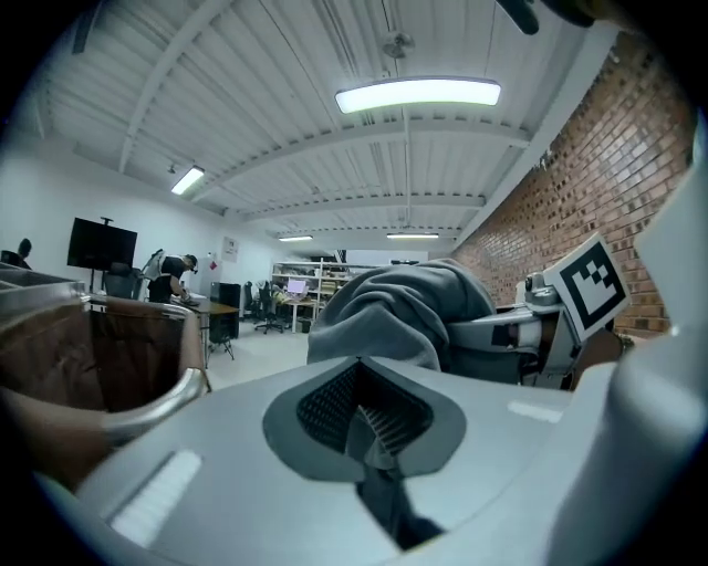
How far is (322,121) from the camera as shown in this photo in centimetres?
150.3

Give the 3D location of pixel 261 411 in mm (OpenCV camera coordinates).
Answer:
(-36, 52, 47)

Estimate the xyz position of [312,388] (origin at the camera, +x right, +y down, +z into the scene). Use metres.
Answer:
(-0.020, 0.052, 0.066)

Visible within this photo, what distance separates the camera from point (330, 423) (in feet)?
0.246

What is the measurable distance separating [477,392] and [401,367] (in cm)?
4.3

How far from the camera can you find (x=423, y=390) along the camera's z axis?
63 millimetres

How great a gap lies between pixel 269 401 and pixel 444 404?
0.071m

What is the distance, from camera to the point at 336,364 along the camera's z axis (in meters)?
0.094

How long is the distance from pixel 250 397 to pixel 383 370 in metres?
0.068

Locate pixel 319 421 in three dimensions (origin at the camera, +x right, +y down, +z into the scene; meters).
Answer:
(-0.019, 0.074, 0.067)

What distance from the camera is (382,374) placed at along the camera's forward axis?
8.3 cm

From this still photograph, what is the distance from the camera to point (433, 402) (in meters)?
0.054

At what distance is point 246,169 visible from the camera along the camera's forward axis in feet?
6.820

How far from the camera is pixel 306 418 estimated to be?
60mm

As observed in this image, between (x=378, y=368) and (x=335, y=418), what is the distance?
4.0 centimetres

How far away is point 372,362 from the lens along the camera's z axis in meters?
0.095
